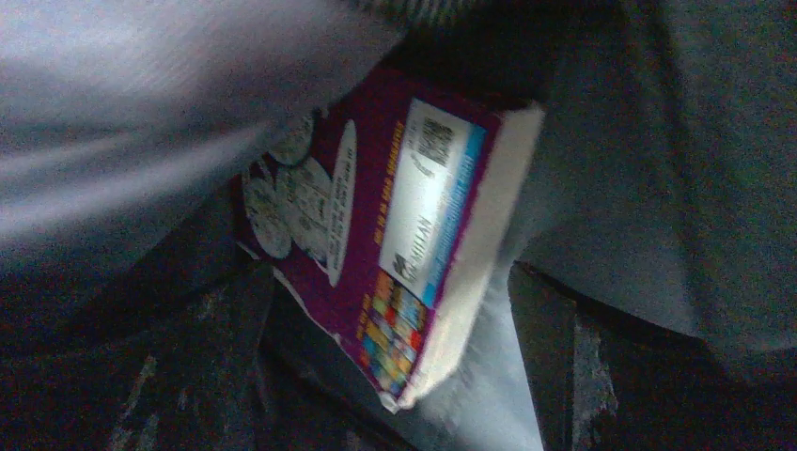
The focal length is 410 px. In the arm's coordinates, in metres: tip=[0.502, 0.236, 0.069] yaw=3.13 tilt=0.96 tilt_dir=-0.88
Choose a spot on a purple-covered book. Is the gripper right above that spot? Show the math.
Purple-covered book: at (395, 244)
Going straight down, the gripper lands at: (392, 273)
Gap right in the image ≈ 0.002 m
Gap up in the image ≈ 0.012 m
Image right, in the arm's axes = (cos(yaw), sin(yaw)) = (cos(3.13), sin(3.13)) = (-1.000, 0.012)
Image up, in the arm's axes = (-sin(yaw), cos(yaw)) = (-0.012, -1.000)
Move = gap right · image right + gap up · image up = 0.002 · (-1.000, 0.012) + 0.012 · (-0.012, -1.000) = (-0.002, -0.012) m
New position = tip + move = (0.502, 0.236) + (-0.002, -0.012) = (0.500, 0.224) m
Length of the move = √((-0.002)² + (-0.012)²) = 0.012 m
Lined up (within 0.02 m)? 0.012 < 0.02, so yes
